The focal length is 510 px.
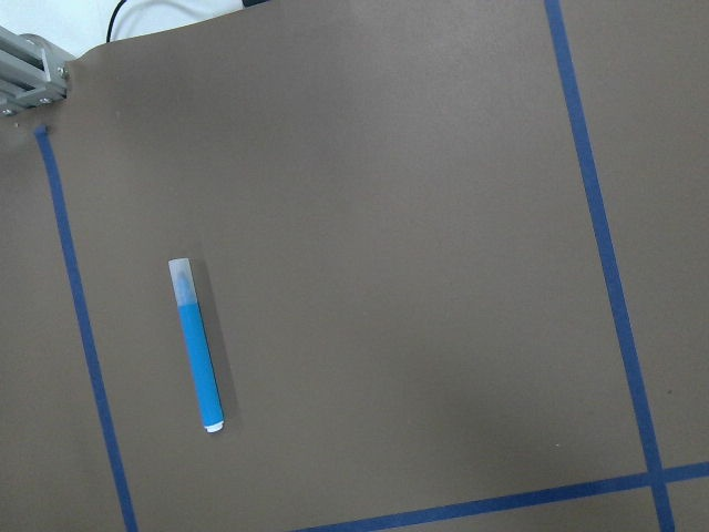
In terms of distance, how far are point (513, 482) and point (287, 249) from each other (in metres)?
0.24

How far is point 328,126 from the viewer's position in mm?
384

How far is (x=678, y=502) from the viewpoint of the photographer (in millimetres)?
355

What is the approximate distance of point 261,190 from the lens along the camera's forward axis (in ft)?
1.28

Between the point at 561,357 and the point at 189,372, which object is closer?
the point at 561,357

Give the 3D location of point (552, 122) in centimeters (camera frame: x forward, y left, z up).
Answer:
(36.4, -14.1, 10.1)

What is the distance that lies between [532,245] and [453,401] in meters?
0.13

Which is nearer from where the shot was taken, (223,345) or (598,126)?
(598,126)

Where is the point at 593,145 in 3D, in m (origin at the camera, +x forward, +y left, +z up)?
(0.361, -0.168, 0.084)

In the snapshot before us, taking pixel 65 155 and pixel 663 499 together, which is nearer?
pixel 663 499

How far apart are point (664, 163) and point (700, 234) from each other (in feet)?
0.18

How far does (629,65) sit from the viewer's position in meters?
0.36

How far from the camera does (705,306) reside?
0.35 meters

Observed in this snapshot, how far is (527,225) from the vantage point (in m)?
0.37

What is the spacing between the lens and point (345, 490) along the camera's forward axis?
384 millimetres

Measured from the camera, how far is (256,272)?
1.286ft

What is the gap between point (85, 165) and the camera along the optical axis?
0.41 m

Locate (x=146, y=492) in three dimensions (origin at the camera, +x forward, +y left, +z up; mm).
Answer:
(403, 164, -181)

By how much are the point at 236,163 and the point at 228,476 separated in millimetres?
241

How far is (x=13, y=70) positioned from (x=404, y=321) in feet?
1.08

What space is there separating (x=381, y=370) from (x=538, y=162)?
0.621 ft
